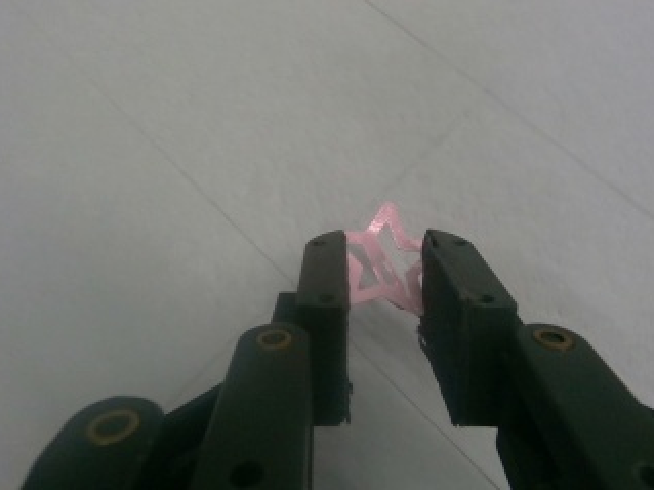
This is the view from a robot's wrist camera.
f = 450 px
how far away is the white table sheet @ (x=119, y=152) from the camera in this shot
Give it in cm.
Its depth is about 15.4 centimetres.
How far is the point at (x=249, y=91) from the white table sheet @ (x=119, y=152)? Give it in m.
Straight line: 0.049 metres.
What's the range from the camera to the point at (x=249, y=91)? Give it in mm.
Approximately 157 millimetres.
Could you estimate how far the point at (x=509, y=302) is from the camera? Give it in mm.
Its depth is about 73 millimetres.
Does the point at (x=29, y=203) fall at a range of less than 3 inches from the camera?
No
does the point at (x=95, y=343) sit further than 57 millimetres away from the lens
Yes
